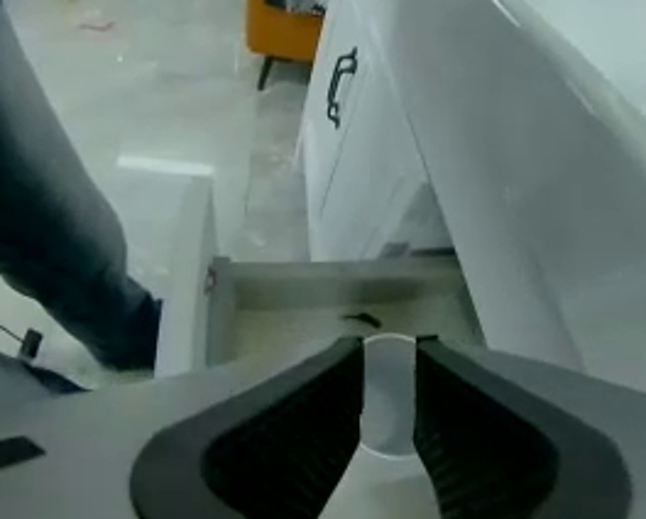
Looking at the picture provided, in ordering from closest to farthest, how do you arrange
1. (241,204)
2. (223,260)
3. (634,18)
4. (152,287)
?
(223,260)
(634,18)
(152,287)
(241,204)

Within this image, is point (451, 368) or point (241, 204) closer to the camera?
point (451, 368)

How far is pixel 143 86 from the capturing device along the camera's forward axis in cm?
117.9

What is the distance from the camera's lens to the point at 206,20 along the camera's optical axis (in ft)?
4.775

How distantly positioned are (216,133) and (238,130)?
7.2 centimetres

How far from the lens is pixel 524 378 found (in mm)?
80

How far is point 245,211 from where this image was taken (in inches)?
40.04

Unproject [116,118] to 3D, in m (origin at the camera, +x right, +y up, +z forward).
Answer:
(-0.698, 0.424, 1.093)

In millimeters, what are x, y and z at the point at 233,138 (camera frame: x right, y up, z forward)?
(-298, 378, 1136)

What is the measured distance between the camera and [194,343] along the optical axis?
19.1 centimetres

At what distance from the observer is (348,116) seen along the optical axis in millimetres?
498

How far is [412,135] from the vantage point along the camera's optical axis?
0.943 feet

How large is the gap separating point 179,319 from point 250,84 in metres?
1.297

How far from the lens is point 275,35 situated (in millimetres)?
1066

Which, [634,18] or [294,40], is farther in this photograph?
[294,40]

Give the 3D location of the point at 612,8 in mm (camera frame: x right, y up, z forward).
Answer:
(439, 361, 356)

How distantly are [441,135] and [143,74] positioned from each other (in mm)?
1374

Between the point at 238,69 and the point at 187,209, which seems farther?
the point at 238,69

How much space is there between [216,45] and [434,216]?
148.7 cm

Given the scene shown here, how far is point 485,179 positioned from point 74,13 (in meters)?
2.022

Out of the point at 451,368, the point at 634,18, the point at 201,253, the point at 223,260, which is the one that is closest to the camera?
the point at 451,368

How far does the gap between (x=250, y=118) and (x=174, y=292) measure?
1121 millimetres

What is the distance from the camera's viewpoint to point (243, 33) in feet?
4.752
